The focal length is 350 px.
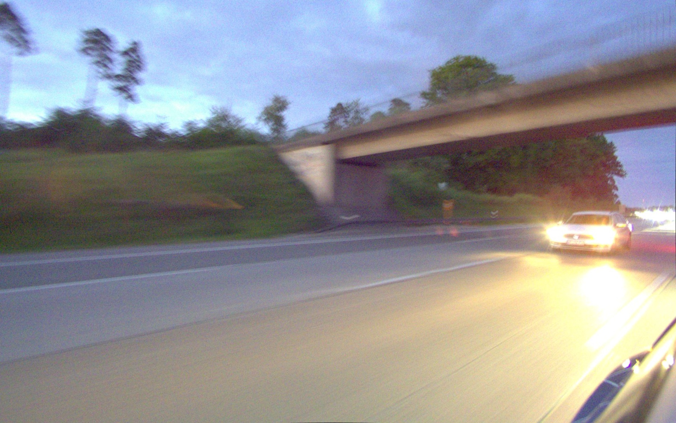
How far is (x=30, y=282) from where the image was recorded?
22.6ft

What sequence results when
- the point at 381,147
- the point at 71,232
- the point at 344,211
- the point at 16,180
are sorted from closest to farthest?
the point at 71,232
the point at 16,180
the point at 381,147
the point at 344,211

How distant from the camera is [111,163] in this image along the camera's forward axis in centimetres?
2195

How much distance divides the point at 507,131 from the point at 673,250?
7.35m

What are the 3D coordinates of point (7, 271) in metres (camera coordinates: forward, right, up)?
(7.96, -7.42, -1.41)

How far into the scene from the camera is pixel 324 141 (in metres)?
23.9

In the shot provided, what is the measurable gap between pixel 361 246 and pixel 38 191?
48.1 feet

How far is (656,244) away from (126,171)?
26.6 m

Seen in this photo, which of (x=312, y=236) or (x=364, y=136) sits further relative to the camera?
(x=364, y=136)

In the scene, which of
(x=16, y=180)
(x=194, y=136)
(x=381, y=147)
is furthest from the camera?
(x=194, y=136)

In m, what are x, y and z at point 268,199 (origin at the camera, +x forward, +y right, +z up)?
(21.79, -4.02, 0.49)

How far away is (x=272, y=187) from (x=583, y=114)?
16742 mm

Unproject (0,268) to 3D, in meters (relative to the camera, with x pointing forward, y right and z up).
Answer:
(8.42, -8.01, -1.41)

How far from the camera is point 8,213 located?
1382 cm

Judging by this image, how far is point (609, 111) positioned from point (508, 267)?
875 centimetres

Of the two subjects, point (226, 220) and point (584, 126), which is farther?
point (226, 220)

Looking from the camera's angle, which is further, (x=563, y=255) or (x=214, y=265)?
(x=563, y=255)

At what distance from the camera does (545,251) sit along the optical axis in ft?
41.2

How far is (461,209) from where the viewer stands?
37.8 m

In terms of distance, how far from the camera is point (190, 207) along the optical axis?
18.9 metres

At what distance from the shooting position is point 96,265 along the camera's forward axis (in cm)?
884

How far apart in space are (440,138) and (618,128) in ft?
25.0

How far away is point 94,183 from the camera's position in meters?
17.2
